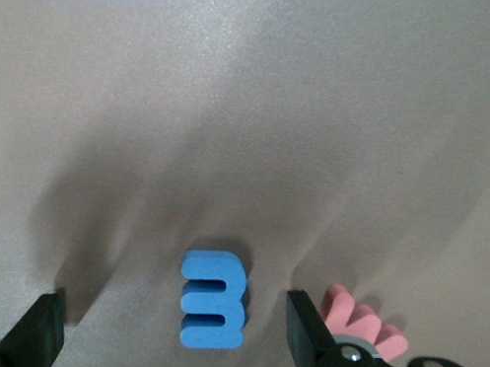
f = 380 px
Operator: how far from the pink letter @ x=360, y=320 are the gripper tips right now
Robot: 7.4cm.
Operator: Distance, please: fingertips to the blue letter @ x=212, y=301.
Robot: 2.6cm.
